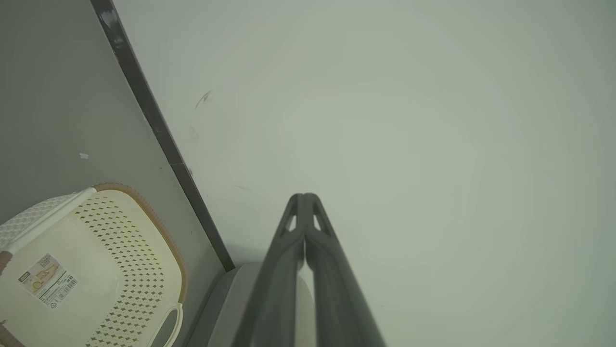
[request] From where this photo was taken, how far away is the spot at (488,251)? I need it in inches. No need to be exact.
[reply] Roughly 21 inches
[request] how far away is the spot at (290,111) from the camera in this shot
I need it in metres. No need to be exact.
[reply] Roughly 0.46 metres
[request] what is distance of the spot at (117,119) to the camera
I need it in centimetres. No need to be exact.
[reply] Roughly 44 centimetres
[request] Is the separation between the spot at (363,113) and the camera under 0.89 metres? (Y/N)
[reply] Y
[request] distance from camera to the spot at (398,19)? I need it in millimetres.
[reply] Roughly 367 millimetres
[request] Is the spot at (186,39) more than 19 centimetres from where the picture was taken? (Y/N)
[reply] Y
